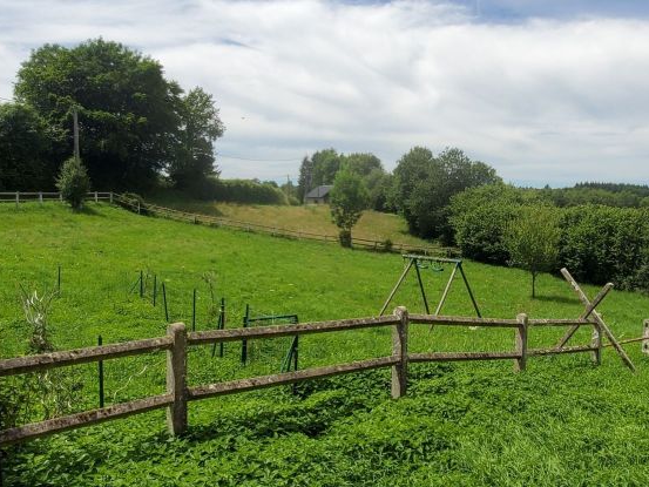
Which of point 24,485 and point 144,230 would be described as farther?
point 144,230

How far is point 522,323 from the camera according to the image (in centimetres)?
866

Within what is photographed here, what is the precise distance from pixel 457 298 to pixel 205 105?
48.4 metres

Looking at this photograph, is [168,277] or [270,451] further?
[168,277]

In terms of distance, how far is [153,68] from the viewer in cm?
5400

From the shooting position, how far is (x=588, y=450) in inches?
209

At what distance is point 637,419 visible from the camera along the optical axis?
20.1 feet

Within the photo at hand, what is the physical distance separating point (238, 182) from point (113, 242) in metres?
35.0

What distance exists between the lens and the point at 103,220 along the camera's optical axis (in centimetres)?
3360

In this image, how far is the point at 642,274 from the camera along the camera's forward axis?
31.4 metres

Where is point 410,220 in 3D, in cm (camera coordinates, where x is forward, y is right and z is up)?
(5504, 887, 240)

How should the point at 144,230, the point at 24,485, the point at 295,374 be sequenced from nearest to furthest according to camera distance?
1. the point at 24,485
2. the point at 295,374
3. the point at 144,230

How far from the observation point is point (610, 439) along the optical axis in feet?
18.0

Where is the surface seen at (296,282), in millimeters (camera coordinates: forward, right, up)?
(22958, -1077, -1607)

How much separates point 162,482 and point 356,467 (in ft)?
5.43

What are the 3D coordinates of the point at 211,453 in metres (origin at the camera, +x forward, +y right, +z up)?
(5.38, -1.04, -1.99)

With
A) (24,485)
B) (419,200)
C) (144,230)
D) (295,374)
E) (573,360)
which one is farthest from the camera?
(419,200)

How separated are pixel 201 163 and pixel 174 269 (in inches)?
1563

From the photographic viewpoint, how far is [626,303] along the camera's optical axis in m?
26.6

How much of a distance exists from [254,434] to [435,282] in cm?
2387

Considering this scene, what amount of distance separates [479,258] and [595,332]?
108 feet

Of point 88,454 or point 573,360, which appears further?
point 573,360

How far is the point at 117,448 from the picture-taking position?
541 centimetres
